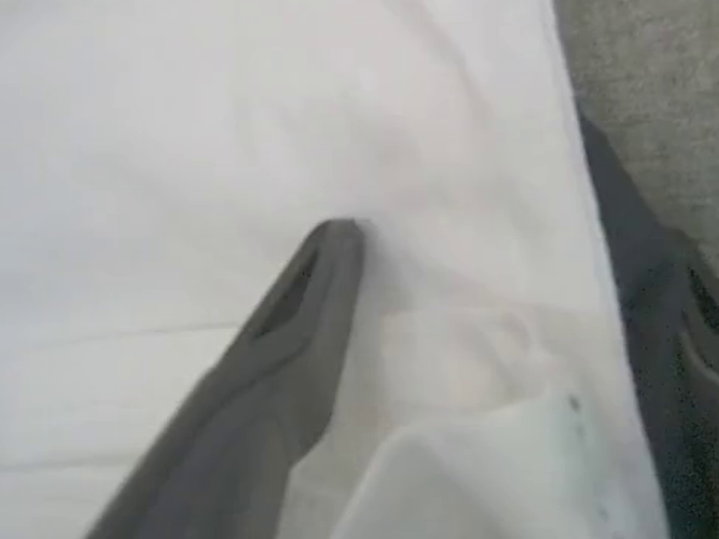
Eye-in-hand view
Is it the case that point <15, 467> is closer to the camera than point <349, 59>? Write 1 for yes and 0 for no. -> 0
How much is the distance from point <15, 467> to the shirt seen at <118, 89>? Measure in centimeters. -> They're about 7.7 centimeters apart.
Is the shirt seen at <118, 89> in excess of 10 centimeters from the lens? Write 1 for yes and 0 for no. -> 1
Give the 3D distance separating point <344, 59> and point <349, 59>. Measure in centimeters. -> Best guess: 0.1 centimeters.
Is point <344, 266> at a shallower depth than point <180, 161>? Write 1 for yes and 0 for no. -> 1
